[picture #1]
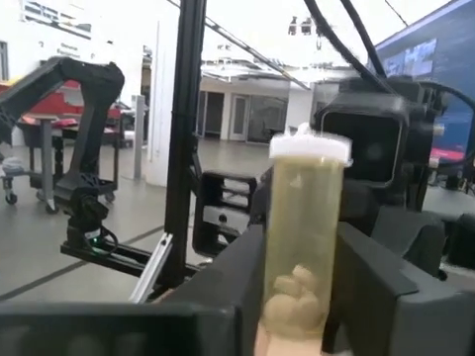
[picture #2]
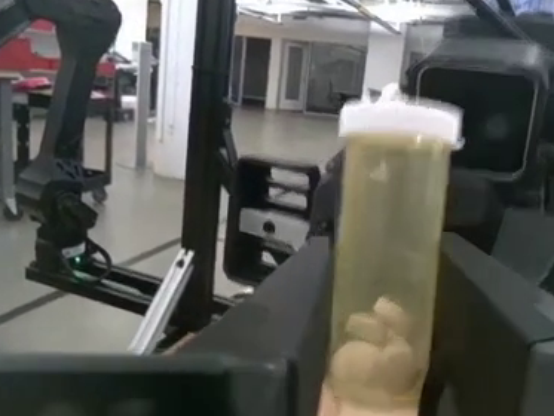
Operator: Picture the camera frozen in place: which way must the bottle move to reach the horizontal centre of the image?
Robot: Left.
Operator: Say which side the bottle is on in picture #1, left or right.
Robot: Right.
